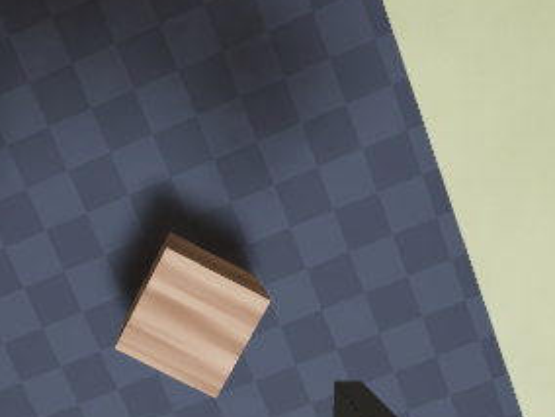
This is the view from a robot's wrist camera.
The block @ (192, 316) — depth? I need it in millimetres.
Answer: About 187mm.
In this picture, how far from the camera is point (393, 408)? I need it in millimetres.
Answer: The camera is 241mm from point (393, 408).
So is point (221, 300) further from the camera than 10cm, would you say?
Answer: yes
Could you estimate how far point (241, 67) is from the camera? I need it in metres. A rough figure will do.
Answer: About 0.22m from the camera.
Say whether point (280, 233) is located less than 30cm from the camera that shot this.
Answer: yes
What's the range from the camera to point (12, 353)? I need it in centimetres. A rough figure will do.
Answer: It's 22cm away.
